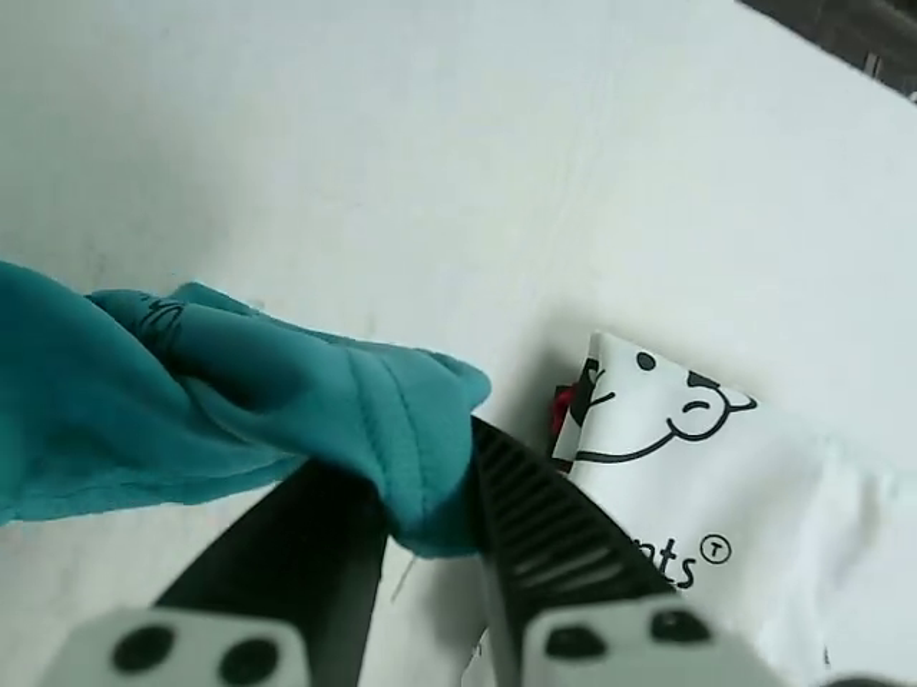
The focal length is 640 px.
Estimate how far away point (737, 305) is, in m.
0.34
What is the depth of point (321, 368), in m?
0.12
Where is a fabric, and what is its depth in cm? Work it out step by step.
Position in the image: (750, 507)
Edges: (562, 427), (847, 579)
Size in the image = √((847 − 562)² + (579 − 427)²) = 323 px
True size ≈ 14.0 cm
Depth = focal length × true size / size in the image = 640 × 14.0 / 323 = 27.7 cm
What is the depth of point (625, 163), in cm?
33.1
